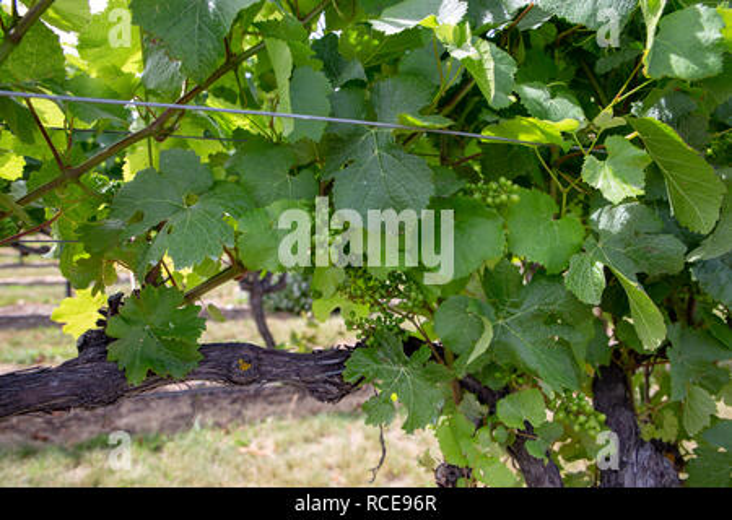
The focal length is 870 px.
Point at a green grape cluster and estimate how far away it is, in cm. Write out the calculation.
Position in the image: (379, 301)
Edge pixels: (345, 296), (425, 299)
Span in the image = √((425 - 345)² + (299 - 296)²) = 80 px
True span ≈ 9.7 cm
Depth = focal length · true span / span in the image = 870 · 9.7 / 80 = 105.5 cm
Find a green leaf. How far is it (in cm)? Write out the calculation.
Position in the image: (181, 208)
Edge pixels: (119, 190), (233, 229)
Span in the image = √((233 - 119)² + (229 - 190)²) = 120 px
True span ≈ 12.9 cm
Depth = focal length · true span / span in the image = 870 · 12.9 / 120 = 93.5 cm
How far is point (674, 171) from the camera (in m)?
0.930
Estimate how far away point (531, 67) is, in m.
1.025
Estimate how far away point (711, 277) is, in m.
1.034
